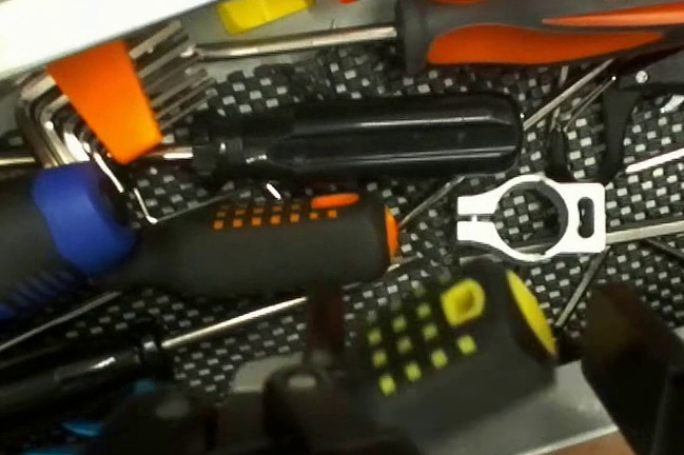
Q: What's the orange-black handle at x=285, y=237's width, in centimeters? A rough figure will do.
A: 3 cm, roughly.
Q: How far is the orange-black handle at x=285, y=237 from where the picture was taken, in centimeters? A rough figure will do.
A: It's about 27 cm away.
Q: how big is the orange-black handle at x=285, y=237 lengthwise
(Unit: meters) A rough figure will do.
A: It's about 0.10 m long.
